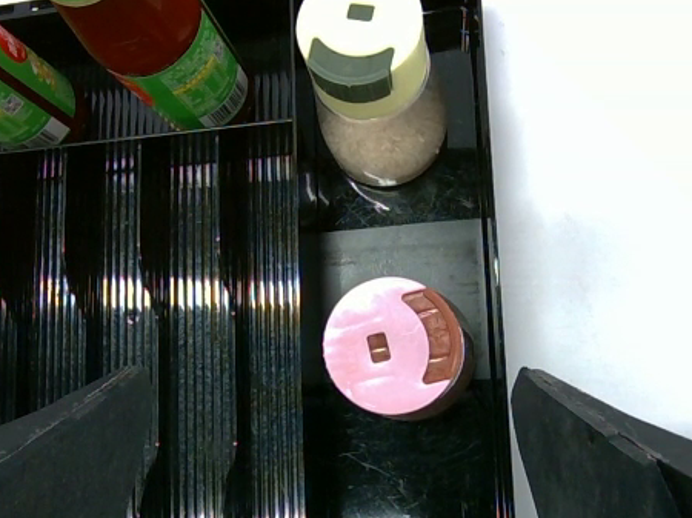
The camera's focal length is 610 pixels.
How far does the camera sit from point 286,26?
33.2 centimetres.
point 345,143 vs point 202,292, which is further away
Point 202,292.
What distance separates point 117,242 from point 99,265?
1.7 centimetres.
